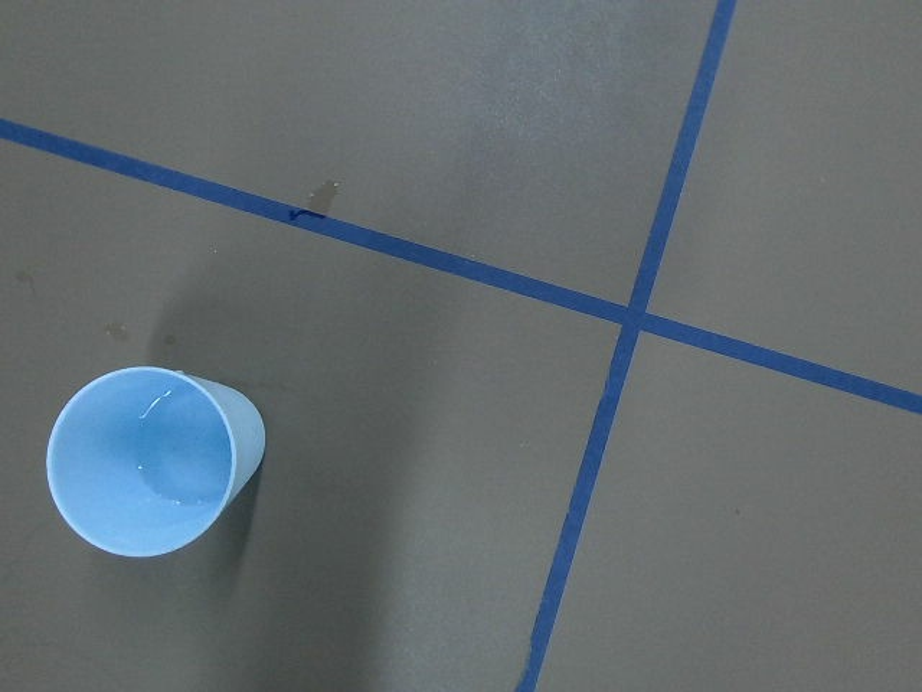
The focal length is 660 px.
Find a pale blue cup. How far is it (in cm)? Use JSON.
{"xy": [154, 446], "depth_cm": 33.6}
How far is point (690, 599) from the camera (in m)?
0.353
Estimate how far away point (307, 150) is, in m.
0.354
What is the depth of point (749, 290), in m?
0.356
